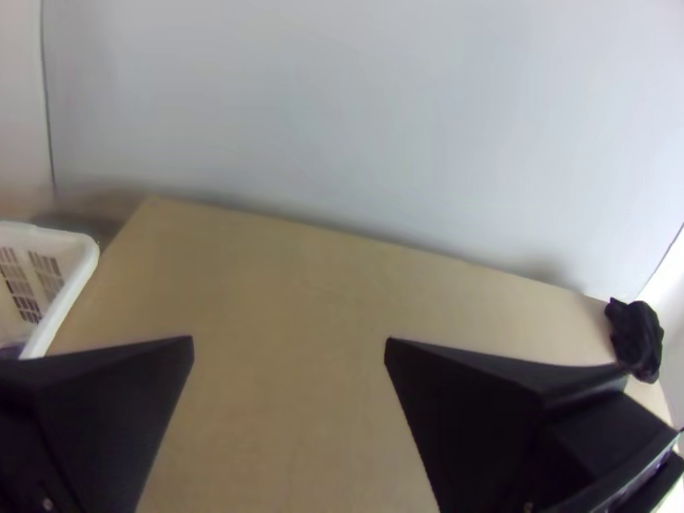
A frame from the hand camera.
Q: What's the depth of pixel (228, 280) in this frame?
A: Pixel (228, 280) sits about 393 mm away.
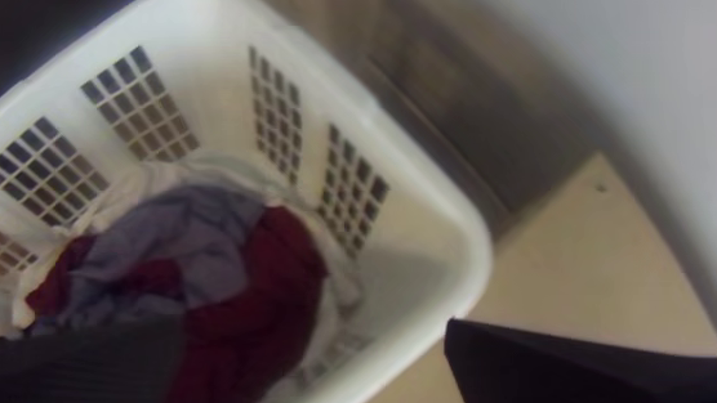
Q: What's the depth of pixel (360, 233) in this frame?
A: Pixel (360, 233) sits about 449 mm away.
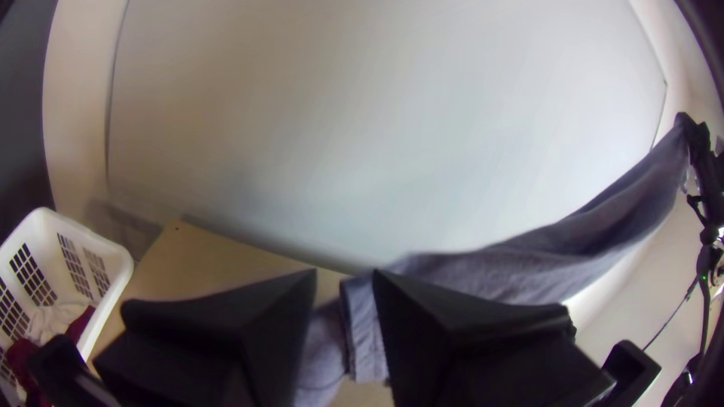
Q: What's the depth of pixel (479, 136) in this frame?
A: Pixel (479, 136) sits about 519 mm away.
